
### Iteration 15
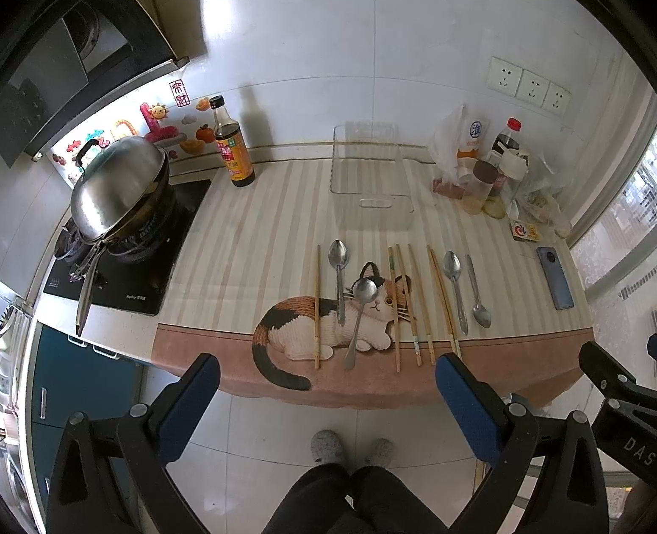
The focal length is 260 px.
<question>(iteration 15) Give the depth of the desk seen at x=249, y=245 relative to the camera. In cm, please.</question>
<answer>51.7</answer>
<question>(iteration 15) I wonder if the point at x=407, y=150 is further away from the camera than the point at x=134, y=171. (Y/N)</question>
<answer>Y.</answer>

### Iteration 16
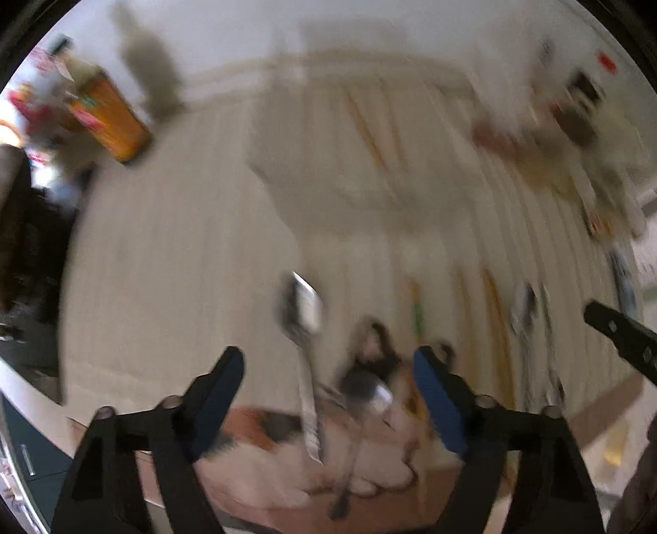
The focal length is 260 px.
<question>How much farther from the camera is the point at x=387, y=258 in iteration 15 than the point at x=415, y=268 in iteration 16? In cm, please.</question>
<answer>26.0</answer>
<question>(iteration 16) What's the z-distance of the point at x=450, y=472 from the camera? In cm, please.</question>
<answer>16.9</answer>
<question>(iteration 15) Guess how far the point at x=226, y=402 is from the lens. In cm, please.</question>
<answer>104.9</answer>
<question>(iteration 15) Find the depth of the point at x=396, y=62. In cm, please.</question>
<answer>41.5</answer>
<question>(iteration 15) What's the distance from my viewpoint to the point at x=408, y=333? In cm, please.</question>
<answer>40.9</answer>
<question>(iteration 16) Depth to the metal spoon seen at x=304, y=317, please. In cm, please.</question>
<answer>20.2</answer>
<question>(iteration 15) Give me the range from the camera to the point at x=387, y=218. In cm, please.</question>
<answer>47.9</answer>
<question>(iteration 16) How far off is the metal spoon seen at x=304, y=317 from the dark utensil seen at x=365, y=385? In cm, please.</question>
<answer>7.4</answer>
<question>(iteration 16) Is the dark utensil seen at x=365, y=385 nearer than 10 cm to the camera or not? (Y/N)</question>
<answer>N.</answer>
